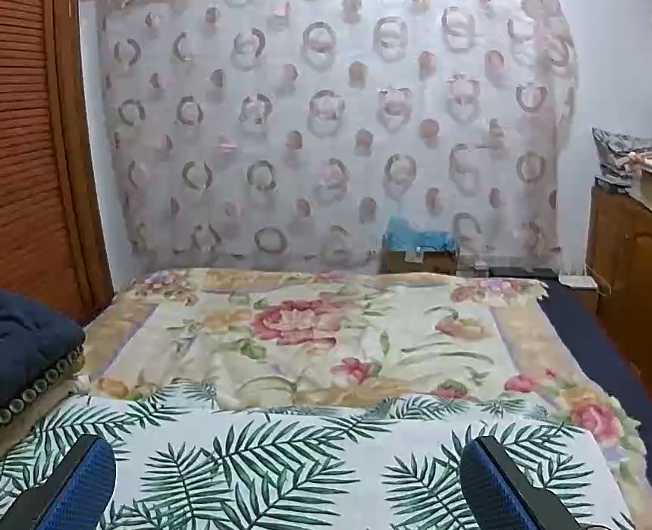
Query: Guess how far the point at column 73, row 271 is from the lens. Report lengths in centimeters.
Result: The point at column 73, row 271 sits about 126.9 centimeters away.
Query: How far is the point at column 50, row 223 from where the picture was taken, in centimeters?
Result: Approximately 116.8 centimeters.
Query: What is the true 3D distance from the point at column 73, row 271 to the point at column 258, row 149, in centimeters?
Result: The distance is about 104.7 centimeters.
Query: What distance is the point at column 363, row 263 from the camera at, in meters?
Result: The camera is 2.121 meters from the point at column 363, row 263.
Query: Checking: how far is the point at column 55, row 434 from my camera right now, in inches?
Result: Estimated at 14.5 inches.
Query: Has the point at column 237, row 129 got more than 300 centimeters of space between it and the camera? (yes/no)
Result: no
